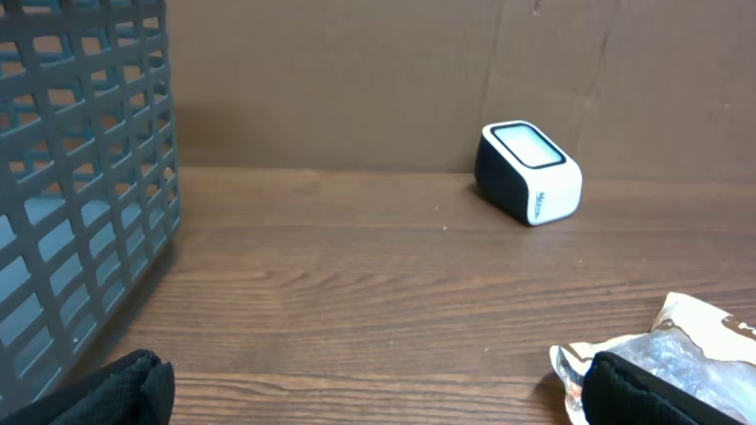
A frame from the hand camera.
Input: side-to-side offset of the snack packet from fingertips
Tell me briefly.
Output: Looks like 23.7cm right.
Input: how much further forward from the fingertips to the snack packet
Tell me briefly.
Output: Roughly 14.5cm.
